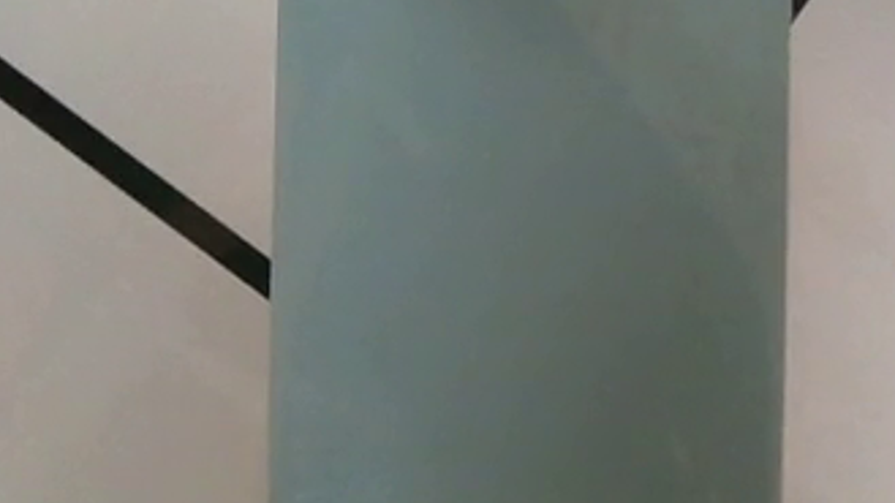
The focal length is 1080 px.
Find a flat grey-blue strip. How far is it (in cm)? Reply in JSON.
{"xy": [529, 322], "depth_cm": 6.3}
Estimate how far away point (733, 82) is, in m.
0.065
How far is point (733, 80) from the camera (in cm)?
6.5
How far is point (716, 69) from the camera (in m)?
0.065
